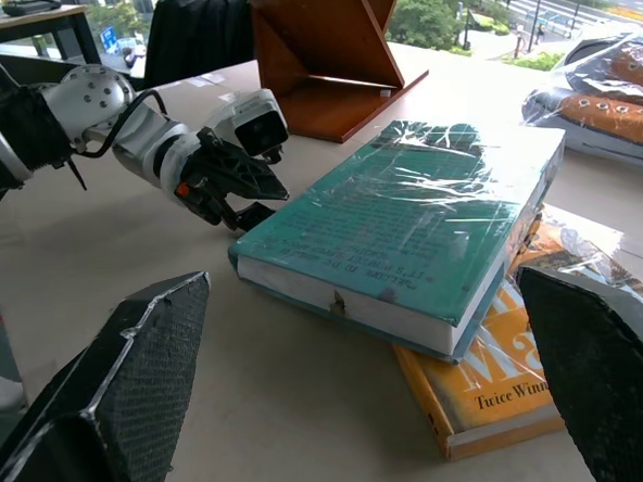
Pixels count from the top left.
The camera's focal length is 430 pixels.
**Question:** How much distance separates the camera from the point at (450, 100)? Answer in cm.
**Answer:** 58.2 cm, roughly.

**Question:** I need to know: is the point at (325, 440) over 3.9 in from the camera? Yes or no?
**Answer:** Yes

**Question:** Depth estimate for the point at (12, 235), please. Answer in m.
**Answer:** 0.390 m or so.

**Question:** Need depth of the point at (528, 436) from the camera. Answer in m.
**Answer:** Looks like 0.216 m.

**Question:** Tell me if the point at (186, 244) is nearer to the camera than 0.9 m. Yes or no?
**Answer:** Yes

